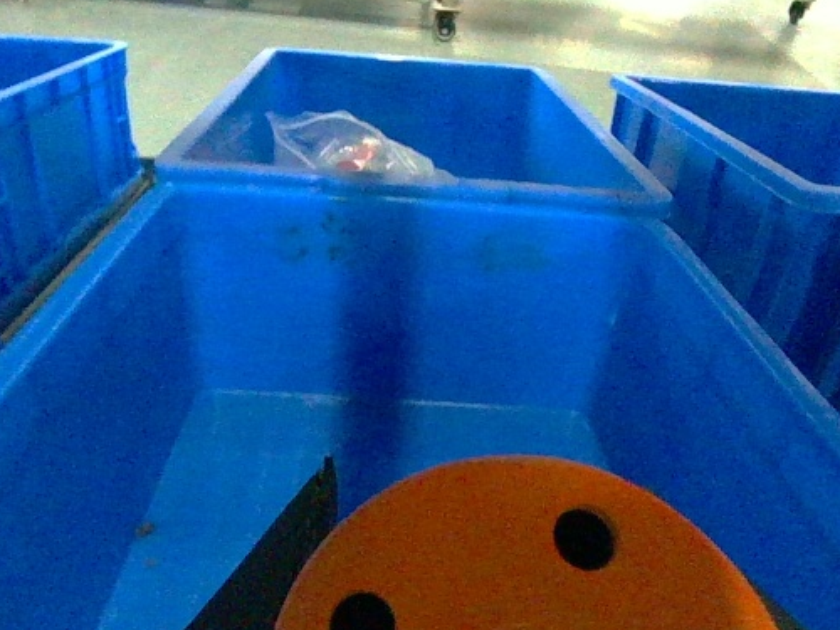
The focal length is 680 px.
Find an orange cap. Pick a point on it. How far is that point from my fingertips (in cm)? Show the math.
Where the fingertips would meet: at (455, 499), depth ≈ 10.1 cm
Orange cap: at (535, 607), depth ≈ 6.1 cm
Forward = object depth - fingertip depth = 6.1 - 10.1 = -4.0 cm
Right of the fingertips ≈ 0.4 cm
Down from the fingertips ≈ 0.1 cm
Distance = sqrt(forward^2 + right^2 + down^2) = sqrt((-4.0)^2 + 0.4^2 + 0.1^2) = 4.0 cm
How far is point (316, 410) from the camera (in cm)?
48.7
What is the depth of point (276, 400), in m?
0.49
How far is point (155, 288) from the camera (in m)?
0.39
